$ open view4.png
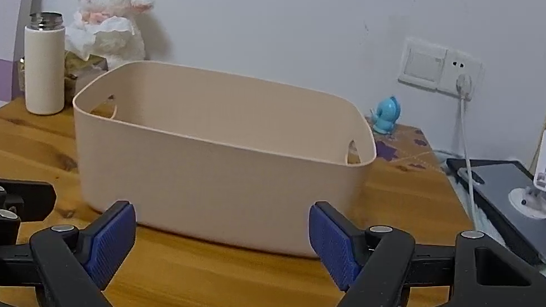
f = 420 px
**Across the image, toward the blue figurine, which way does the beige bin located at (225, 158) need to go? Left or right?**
right

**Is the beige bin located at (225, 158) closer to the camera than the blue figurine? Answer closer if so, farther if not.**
closer

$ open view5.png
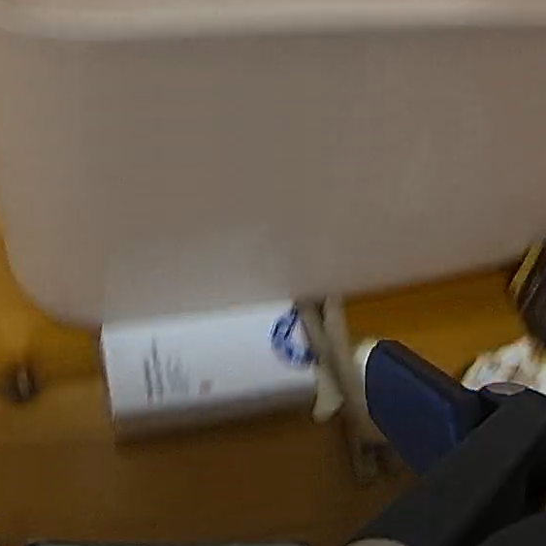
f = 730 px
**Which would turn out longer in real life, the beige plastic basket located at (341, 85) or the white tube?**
beige plastic basket

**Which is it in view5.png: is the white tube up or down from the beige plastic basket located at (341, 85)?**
down

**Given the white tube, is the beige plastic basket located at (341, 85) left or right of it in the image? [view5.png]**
right

